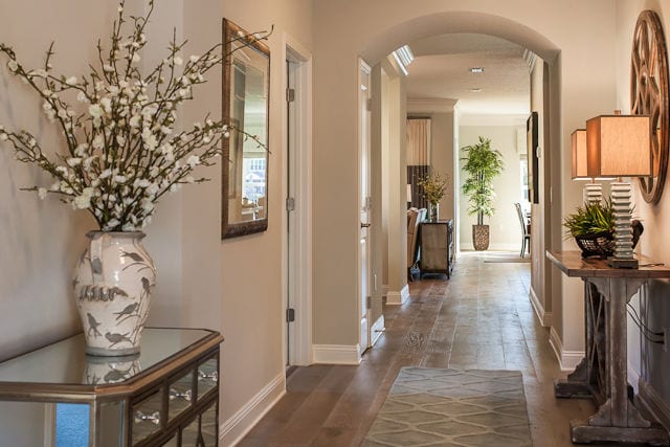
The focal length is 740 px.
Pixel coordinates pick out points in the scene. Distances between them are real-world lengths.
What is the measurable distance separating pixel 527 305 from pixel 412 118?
591 cm

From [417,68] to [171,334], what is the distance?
7.94m

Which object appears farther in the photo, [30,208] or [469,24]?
[469,24]

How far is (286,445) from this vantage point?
3.49 meters

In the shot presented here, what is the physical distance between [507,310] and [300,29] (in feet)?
13.3

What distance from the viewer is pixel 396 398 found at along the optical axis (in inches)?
172

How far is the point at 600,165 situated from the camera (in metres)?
3.47

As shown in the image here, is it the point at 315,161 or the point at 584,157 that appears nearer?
the point at 584,157

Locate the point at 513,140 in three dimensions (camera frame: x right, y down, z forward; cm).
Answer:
(379, -176, 1581)

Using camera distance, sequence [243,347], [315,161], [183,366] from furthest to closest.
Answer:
[315,161], [243,347], [183,366]

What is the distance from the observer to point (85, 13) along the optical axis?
2252 mm

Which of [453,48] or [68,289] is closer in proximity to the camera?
[68,289]

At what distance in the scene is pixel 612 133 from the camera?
11.3 feet

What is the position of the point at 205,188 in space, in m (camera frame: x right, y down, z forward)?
(-0.45, -0.12, 2.61)

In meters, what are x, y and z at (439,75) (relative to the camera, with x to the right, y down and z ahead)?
(1.44, -2.04, 10.26)

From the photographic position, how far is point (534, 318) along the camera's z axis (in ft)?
23.4

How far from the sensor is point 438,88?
1148 centimetres

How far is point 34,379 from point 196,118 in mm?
1157

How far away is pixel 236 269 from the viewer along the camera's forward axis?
11.8 ft

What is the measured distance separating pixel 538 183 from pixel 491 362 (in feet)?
8.50

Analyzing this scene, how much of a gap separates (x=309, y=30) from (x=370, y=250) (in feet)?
5.99

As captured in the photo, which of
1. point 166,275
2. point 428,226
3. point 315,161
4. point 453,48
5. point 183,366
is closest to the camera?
point 183,366

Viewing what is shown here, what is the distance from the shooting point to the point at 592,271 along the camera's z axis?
3354 millimetres
